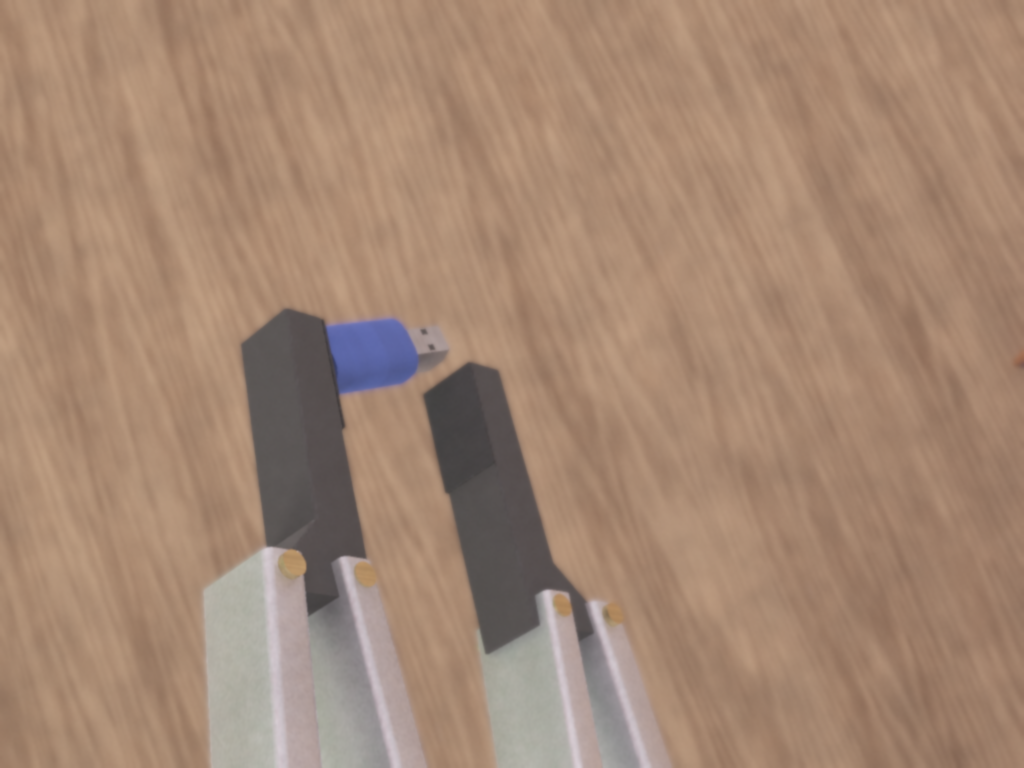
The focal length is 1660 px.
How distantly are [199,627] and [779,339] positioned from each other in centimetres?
64.2

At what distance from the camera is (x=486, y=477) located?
0.319 m

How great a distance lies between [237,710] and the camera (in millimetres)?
254

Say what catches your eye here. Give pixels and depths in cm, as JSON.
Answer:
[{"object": "plug", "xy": [383, 353], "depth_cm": 31.4}]

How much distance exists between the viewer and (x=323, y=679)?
271 millimetres

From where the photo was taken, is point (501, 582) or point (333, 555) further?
point (501, 582)

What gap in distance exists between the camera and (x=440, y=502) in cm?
162.6

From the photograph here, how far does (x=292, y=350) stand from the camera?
0.959 feet

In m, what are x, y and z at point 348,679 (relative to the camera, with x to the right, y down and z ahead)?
(-0.026, 0.048, 0.267)

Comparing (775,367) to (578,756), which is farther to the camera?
(775,367)

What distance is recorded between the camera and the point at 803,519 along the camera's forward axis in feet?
5.322

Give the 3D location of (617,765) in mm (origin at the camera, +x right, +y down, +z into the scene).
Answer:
(20, 71, 307)

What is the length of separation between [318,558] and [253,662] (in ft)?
0.077

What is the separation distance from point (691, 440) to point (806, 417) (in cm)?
11.8

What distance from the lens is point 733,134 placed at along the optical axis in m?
1.756

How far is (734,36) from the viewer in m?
1.794

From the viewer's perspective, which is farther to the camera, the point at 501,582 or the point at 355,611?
the point at 501,582

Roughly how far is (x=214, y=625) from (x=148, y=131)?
1557 millimetres
